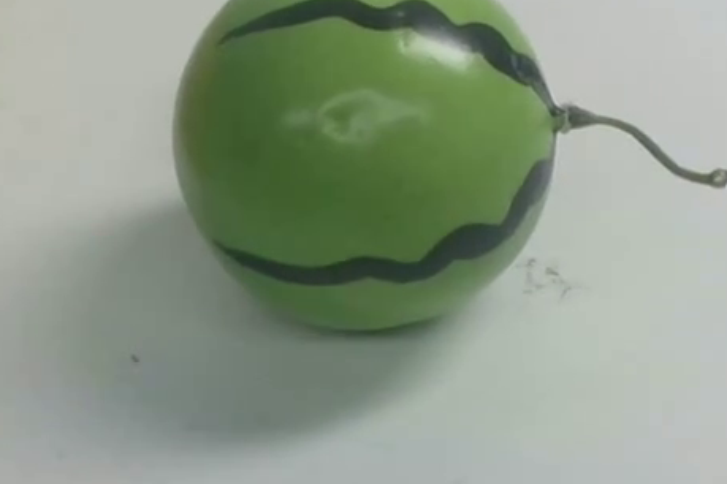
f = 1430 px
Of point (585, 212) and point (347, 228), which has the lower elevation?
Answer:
Point (585, 212)
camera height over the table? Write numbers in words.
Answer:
Twenty-one centimetres
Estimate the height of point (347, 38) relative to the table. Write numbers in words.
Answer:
Seven centimetres
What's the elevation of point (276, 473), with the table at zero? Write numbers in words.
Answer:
Zero centimetres
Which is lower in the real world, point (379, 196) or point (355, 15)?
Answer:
Point (379, 196)
